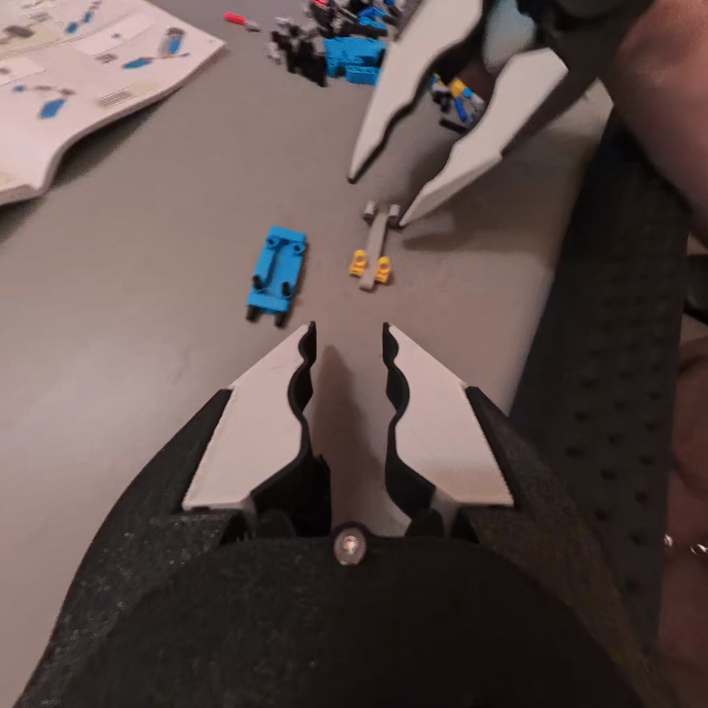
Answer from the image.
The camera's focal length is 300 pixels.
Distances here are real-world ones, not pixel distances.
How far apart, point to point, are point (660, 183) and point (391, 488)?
14.4 in
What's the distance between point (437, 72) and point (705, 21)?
7.7 in
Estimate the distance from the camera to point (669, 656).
6.3 in
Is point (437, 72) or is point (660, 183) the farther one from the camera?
Point (660, 183)
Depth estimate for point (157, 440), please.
5.6 in
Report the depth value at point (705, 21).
7.6 in
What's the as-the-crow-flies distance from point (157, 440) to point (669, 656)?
11.5 in
